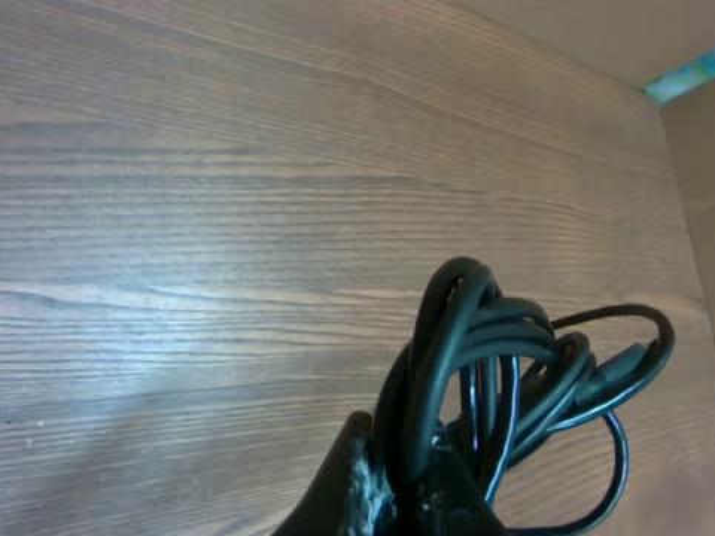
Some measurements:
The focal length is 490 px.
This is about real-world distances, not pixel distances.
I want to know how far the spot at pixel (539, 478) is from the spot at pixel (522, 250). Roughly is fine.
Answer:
They're about 25 centimeters apart.
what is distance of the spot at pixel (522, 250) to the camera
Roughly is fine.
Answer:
Roughly 56 centimeters from the viewpoint.
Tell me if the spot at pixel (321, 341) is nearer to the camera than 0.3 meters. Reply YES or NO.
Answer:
NO
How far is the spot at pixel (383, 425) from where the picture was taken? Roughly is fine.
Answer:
Depth: 9 centimeters.
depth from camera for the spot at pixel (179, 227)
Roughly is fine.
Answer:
37 centimeters from the camera.
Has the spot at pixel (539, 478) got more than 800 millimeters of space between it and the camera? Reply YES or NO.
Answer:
NO
